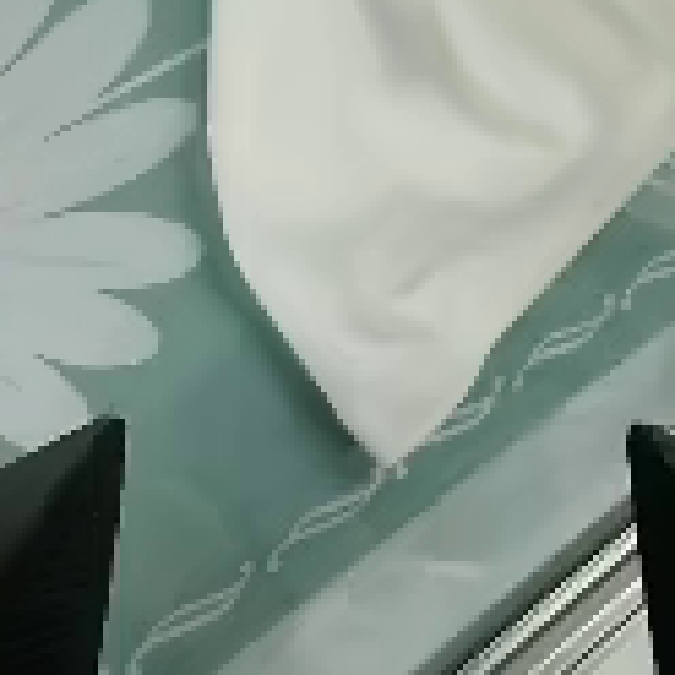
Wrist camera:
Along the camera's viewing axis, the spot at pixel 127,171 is 21 centimetres out.
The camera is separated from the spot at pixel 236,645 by 28 centimetres.
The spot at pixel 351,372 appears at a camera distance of 26 centimetres.
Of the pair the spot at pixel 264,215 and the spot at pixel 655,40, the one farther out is the spot at pixel 655,40.
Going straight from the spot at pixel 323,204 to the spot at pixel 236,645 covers 10 centimetres.
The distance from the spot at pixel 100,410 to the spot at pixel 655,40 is 14 centimetres.
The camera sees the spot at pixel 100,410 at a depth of 23 centimetres.
